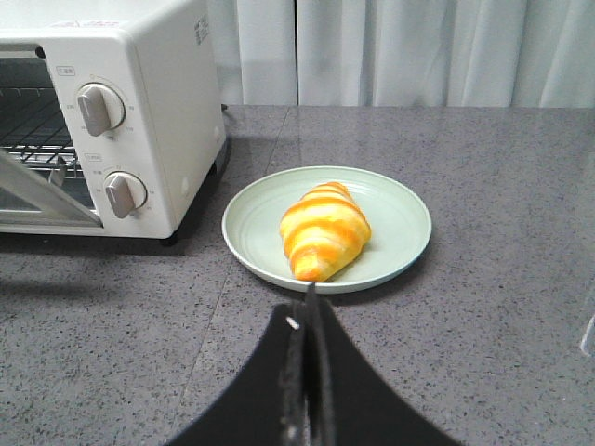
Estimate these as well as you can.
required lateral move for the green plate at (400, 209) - right
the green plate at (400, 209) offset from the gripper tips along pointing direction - 33.5 cm
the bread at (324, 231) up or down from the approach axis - down
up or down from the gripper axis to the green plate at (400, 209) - down
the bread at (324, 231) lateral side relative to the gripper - right
